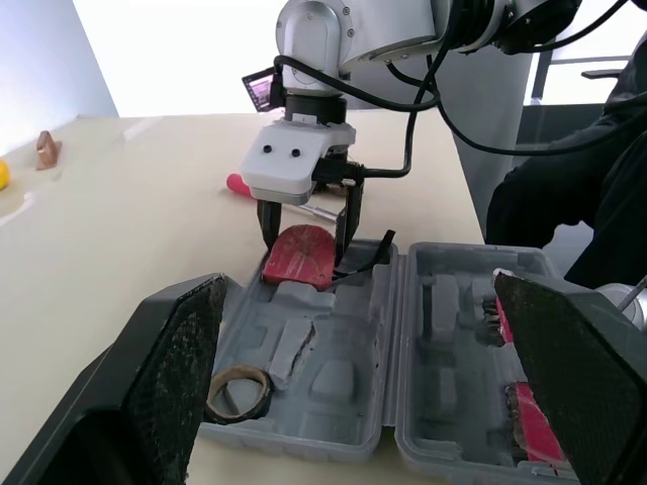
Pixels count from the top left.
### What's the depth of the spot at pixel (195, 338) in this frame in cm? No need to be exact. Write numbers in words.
eight centimetres

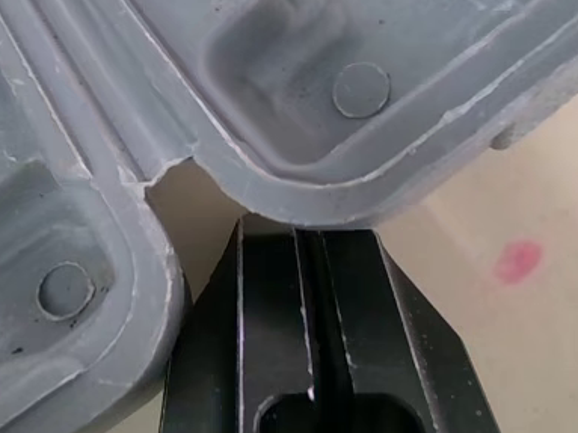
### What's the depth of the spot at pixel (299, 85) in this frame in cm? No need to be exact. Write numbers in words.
eight centimetres

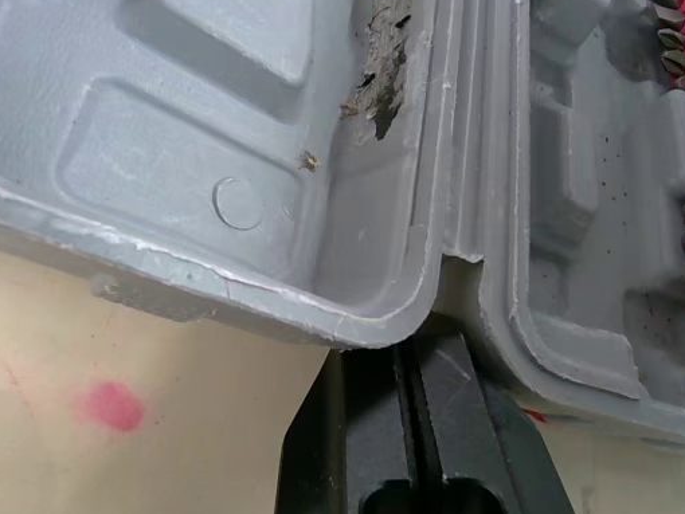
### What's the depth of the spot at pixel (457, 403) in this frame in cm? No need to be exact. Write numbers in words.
seven centimetres

